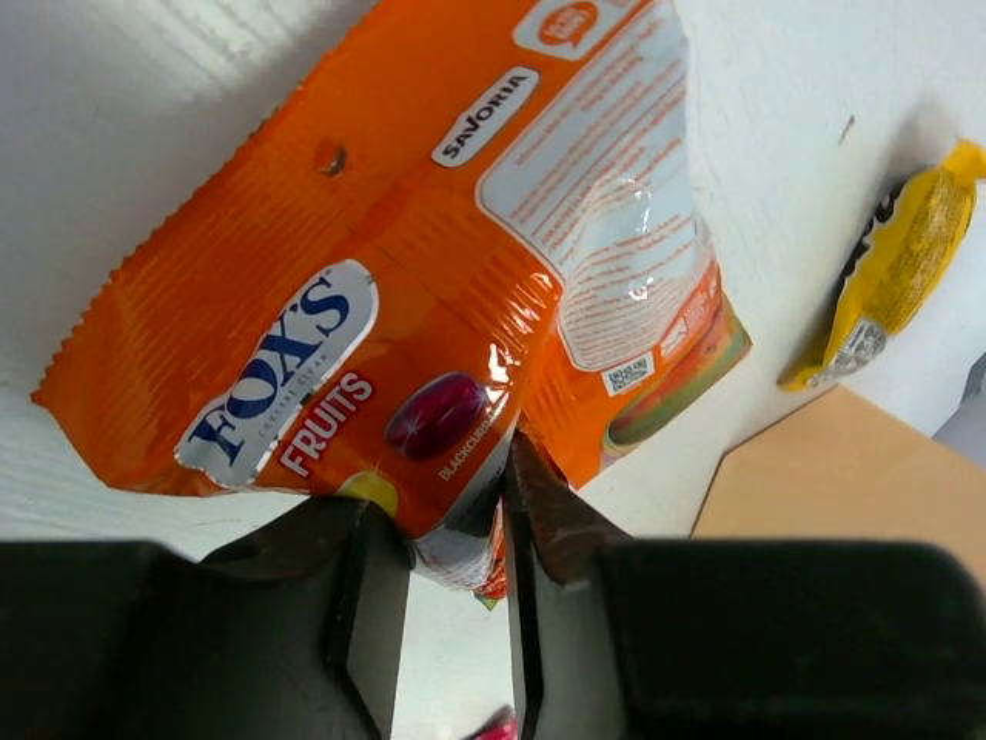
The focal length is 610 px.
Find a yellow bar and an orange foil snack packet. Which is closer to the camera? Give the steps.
Yellow bar: pixel (902, 262), depth ≈ 25.3 cm
Orange foil snack packet: pixel (416, 262), depth ≈ 9.7 cm
Comparison: 9.7 < 25.3
Closer: orange foil snack packet
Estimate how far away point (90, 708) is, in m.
0.03
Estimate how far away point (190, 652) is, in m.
0.04
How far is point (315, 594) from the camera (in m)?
0.06
